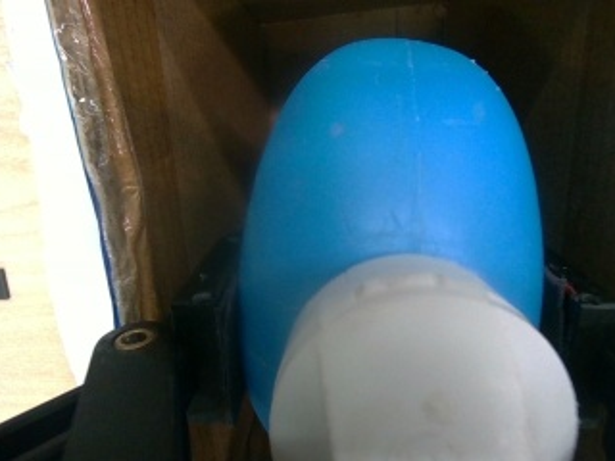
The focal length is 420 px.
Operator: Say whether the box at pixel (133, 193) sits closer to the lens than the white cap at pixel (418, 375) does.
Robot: No
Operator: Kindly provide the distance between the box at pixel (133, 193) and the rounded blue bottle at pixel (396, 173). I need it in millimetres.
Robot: Approximately 46 millimetres
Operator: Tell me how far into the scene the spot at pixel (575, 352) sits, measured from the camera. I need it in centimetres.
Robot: Approximately 6.8 centimetres
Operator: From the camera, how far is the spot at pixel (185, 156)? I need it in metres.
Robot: Approximately 0.102 metres
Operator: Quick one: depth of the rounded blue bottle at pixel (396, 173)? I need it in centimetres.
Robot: Approximately 6.8 centimetres
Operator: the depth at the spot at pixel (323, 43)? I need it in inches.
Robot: Approximately 8.5 inches
